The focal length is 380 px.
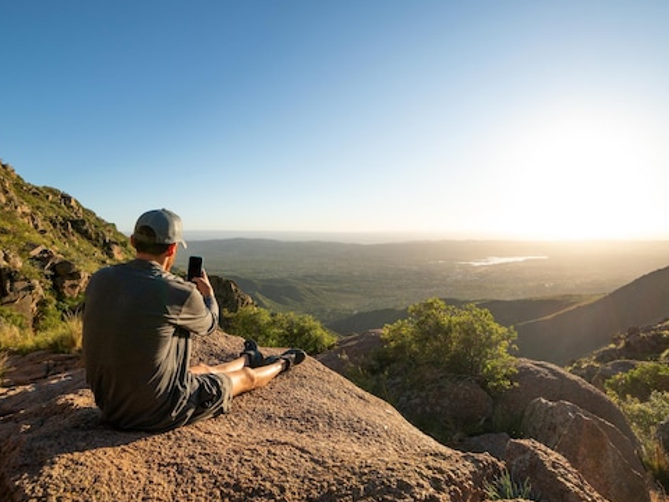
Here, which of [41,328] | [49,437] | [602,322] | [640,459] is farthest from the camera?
[602,322]

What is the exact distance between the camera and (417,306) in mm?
9434

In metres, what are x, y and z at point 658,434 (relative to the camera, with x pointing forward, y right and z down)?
(7.78, 6.42, 3.63)

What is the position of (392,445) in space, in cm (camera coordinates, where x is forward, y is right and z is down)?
(392, 58, 196)

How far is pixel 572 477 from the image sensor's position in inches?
132

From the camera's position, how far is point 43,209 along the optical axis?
27570 mm

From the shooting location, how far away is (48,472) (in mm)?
2434

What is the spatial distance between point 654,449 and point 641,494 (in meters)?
2.34

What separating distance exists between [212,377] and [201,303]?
0.91 metres

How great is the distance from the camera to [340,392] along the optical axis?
5.32 metres

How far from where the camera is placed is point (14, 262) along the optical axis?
13.5m

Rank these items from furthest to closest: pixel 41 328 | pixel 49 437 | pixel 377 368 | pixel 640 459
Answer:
pixel 41 328 → pixel 377 368 → pixel 640 459 → pixel 49 437

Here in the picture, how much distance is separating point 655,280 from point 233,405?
73929 mm

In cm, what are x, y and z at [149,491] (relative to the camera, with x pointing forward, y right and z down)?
(245, -118, 152)

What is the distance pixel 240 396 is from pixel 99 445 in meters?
1.77

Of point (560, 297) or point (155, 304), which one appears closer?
point (155, 304)

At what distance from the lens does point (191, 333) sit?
11.4ft

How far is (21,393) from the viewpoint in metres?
4.86

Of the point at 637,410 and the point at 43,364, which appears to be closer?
the point at 43,364

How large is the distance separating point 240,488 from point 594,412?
7.75m

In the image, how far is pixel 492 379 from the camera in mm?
8041

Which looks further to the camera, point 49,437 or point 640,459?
point 640,459

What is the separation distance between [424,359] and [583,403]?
123 inches
